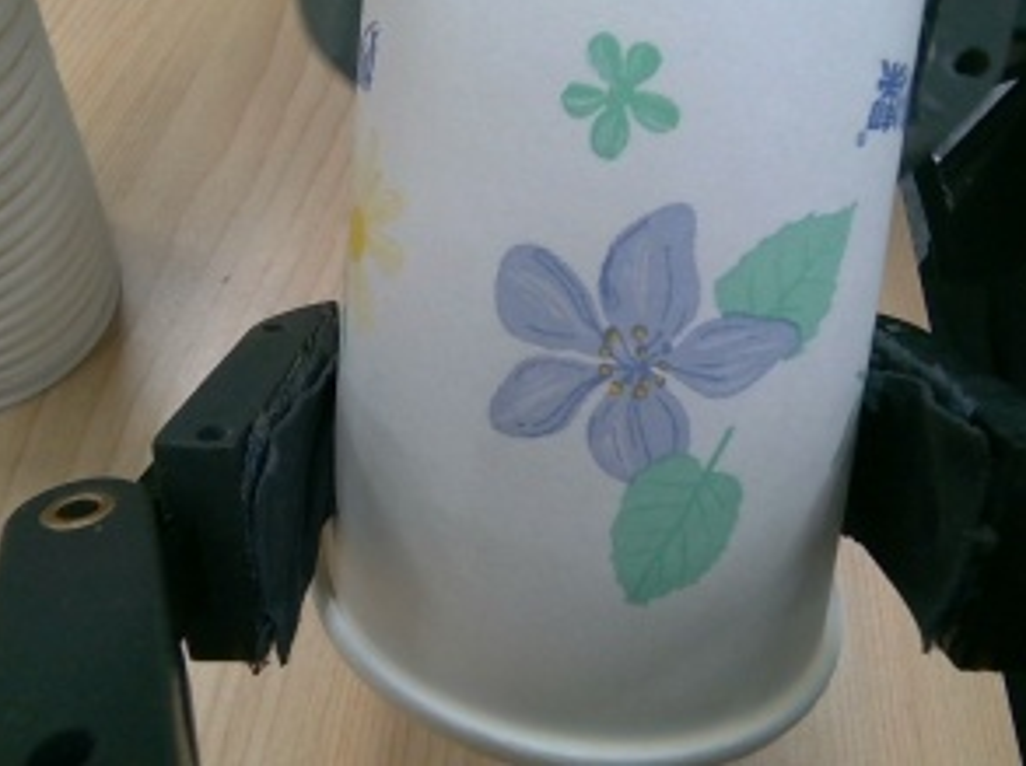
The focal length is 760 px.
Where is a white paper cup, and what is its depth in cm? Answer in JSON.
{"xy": [632, 85], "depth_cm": 6.1}
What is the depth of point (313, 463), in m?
0.083
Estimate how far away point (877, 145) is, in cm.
6.7
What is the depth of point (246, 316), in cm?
20.0
